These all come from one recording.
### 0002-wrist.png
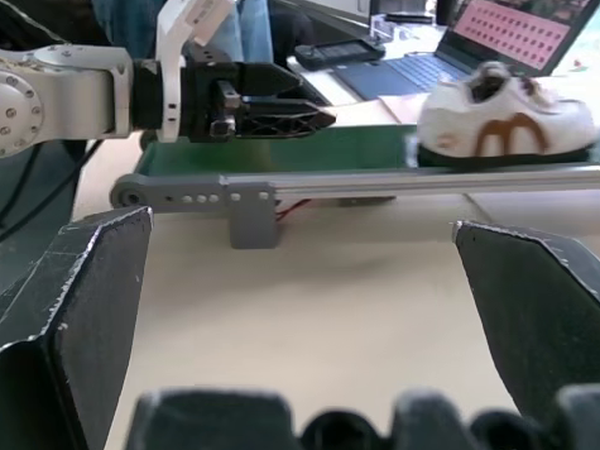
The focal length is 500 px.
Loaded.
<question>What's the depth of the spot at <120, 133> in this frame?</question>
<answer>Along the camera's viewing axis, the spot at <120, 133> is 312 mm out.</answer>
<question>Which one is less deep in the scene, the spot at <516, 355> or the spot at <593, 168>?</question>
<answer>Of the spot at <516, 355> and the spot at <593, 168>, the camera is closer to the spot at <516, 355>.</answer>
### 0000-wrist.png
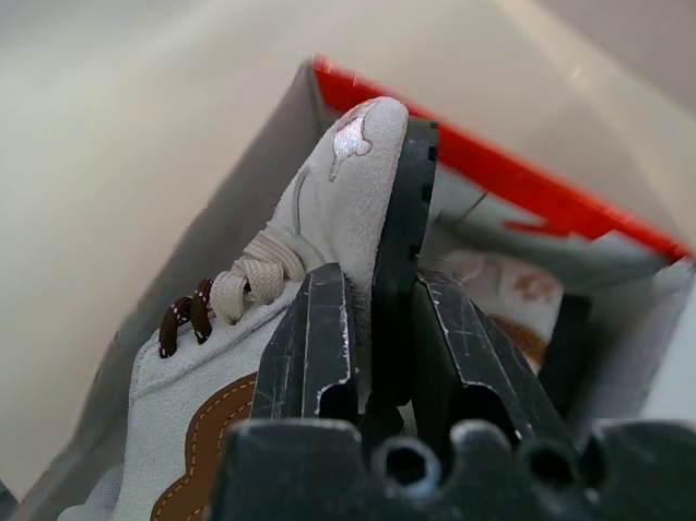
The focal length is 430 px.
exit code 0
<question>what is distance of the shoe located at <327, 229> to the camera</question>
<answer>The shoe located at <327, 229> has a depth from the camera of 104 mm.</answer>
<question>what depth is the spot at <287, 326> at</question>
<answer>In camera coordinates, the spot at <287, 326> has a depth of 73 mm.</answer>
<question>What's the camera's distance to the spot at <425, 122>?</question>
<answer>The depth at the spot at <425, 122> is 97 mm.</answer>
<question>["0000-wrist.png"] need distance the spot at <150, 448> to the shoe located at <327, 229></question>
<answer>Straight-line distance, the spot at <150, 448> to the shoe located at <327, 229>: 73 mm.</answer>
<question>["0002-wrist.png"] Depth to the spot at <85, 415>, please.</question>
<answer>Along the camera's viewing axis, the spot at <85, 415> is 64 mm out.</answer>
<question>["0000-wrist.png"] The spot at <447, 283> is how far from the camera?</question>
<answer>Relative to the camera, the spot at <447, 283> sits at a depth of 85 mm.</answer>
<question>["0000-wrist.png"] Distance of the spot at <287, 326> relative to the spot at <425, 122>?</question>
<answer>Taking depth into account, the spot at <425, 122> and the spot at <287, 326> are 56 mm apart.</answer>
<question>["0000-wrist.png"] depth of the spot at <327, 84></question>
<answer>The depth of the spot at <327, 84> is 150 mm.</answer>
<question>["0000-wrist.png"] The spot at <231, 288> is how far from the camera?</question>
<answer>Measured from the camera, the spot at <231, 288> is 113 mm away.</answer>
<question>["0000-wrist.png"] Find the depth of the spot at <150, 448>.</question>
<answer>The distance between the lens and the spot at <150, 448> is 110 mm.</answer>
